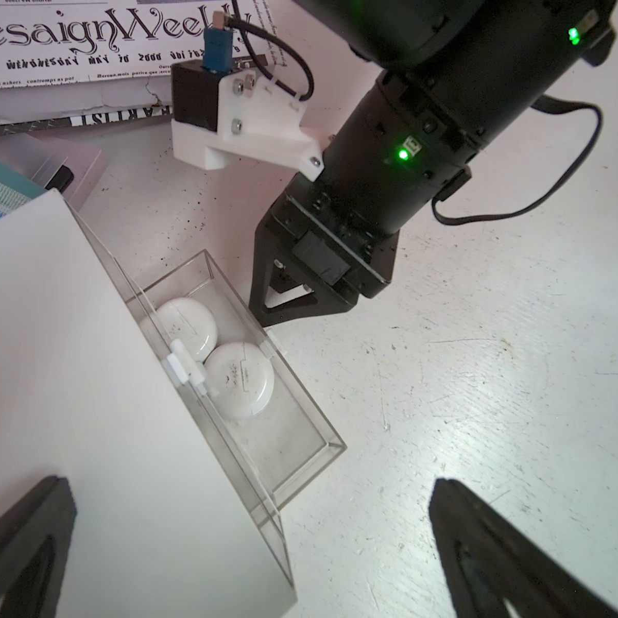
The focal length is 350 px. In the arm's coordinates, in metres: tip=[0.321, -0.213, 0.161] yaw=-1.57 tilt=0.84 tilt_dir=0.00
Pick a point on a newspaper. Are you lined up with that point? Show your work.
Newspaper: pixel (92, 42)
Where the gripper would land if it went straight down: (265, 467)
Gap right in the image ~ -0.134 m
Gap up in the image ~ 0.285 m
Image right, in the arm's axes = (cos(yaw), sin(yaw)) = (cos(-1.57), sin(-1.57)) = (0.001, -1.000)
Image up, in the arm's axes = (-sin(yaw), cos(yaw)) = (1.000, 0.001)
Move = gap right * image right + gap up * image up = -0.134 * (0.001, -1.000) + 0.285 * (1.000, 0.001) = (0.285, 0.134) m
Goal = tip + move = (0.321, -0.213) + (0.285, 0.134) = (0.606, -0.079) m
Distance to move = sqrt(0.285**2 + 0.134**2) = 0.315 m
Lined up (within 0.02 m)? 0.315 >= 0.02, so no
